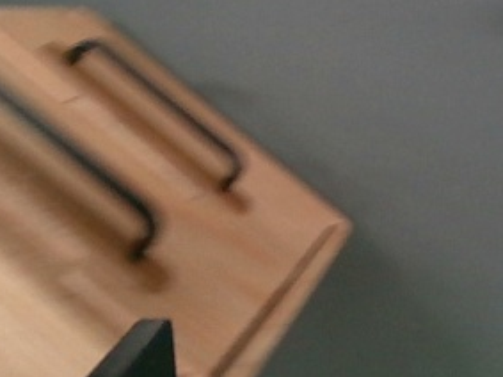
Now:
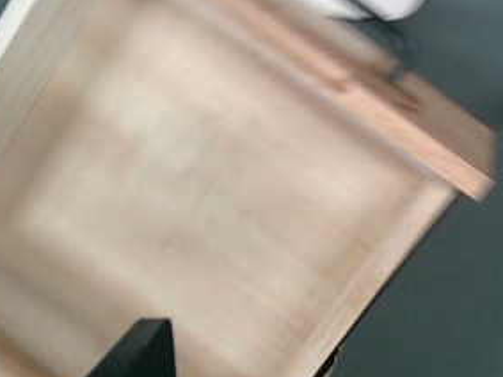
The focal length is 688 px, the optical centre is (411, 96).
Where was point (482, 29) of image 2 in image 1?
out of view
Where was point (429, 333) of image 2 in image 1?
[426, 260]
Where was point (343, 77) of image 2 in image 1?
moved
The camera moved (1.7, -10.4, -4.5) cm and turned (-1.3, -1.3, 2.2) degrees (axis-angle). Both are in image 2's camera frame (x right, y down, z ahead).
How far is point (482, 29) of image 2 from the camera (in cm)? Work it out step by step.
Match in image 1: out of view, so can't triangulate
Estimated depth ≈ 65.3 cm
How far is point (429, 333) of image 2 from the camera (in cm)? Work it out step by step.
Match in image 1: (426, 260)
Lens distortion: small
With the camera's turn undone = (426, 260) rotated by (1.3, 1.3, -2.2) degrees = (447, 243)
Parallax in y = 243 - 333 = -90 px
Pixels from centre = 243 - 96 = 147 px
Depth = (focal length * move down - pixels from centre * move ahead) / parallax = (688 * (-10.4) - 147 * (-4.5)) / (-90) = (-7155.2 - (-661.5)) / (-90) = -6493.7 / (-90) = 72.2 cm
